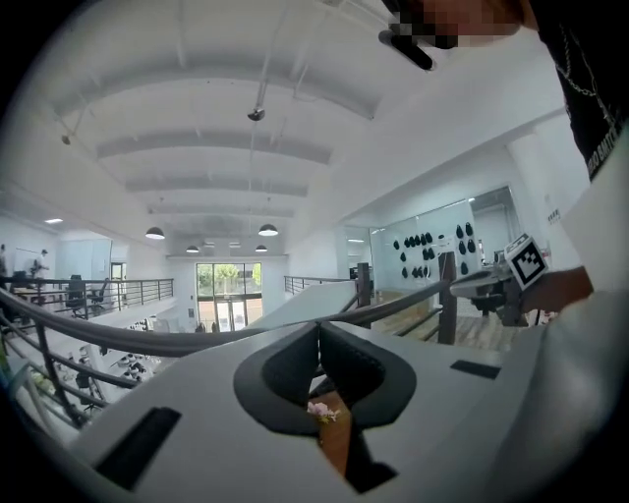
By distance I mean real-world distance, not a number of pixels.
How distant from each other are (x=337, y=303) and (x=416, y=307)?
7.233 ft

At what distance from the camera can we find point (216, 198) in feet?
13.403

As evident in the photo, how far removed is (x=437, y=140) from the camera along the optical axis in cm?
109.2

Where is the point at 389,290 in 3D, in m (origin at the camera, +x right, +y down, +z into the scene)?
(1.895, 1.040, 3.500)

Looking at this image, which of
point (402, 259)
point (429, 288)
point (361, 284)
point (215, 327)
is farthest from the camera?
point (215, 327)

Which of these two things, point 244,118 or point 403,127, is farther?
point 244,118

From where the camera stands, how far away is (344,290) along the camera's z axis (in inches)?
89.95

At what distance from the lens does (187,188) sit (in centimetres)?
303.9

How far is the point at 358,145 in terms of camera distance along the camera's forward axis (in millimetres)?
2251

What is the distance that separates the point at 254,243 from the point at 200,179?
12.172 feet

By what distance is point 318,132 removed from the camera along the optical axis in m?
2.393

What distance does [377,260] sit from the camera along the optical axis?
399.4 cm

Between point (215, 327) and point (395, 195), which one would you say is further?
point (215, 327)

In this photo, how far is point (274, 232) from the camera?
3779 mm

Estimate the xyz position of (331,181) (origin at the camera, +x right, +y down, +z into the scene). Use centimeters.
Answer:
(35.8, -153.5, 312.7)

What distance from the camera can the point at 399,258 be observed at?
11.839 feet

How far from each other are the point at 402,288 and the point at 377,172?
117.80 inches

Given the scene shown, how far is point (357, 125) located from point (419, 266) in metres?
3.288

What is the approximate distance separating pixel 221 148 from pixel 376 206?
3.273 meters

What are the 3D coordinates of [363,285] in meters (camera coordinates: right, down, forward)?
(0.773, 0.581, 2.317)

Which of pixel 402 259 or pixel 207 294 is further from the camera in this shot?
pixel 207 294

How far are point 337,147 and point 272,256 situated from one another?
5470 millimetres

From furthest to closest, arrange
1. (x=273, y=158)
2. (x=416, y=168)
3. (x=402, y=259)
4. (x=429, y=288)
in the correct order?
(x=402, y=259)
(x=273, y=158)
(x=416, y=168)
(x=429, y=288)
